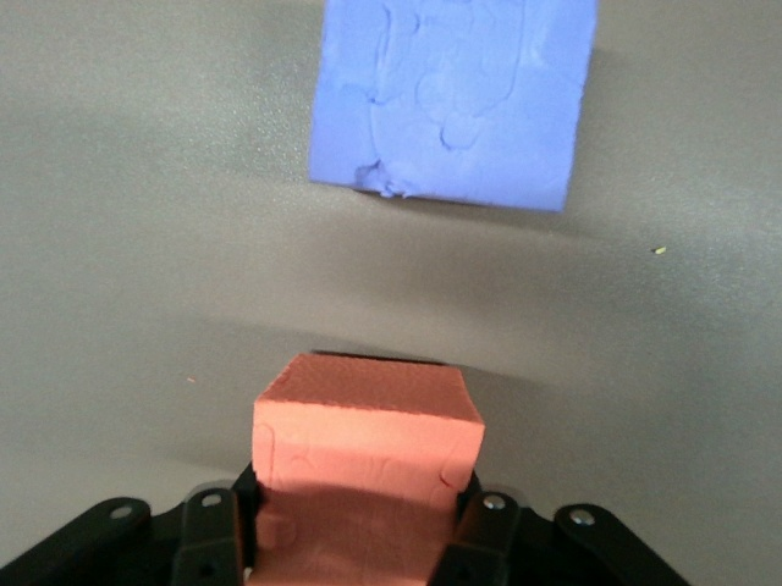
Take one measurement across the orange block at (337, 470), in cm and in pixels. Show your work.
Actual size ≈ 5.6 cm
Endpoints: (255, 469), (471, 472)
Size in pixels = √((471 − 255)² + (472 − 469)²) = 216 px
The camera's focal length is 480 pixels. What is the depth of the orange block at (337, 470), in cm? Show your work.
Distance from the camera = focal length × actual size ÷ size in pixels = 480 × 5.6 ÷ 216 = 12.4 cm
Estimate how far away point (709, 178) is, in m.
0.160
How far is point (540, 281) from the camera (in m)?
0.172
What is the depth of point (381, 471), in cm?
12.3
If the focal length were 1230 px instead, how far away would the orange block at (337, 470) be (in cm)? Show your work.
Distance from the camera = focal length × actual size ÷ size in pixels = 1230 × 5.6 ÷ 216 = 31.9 cm
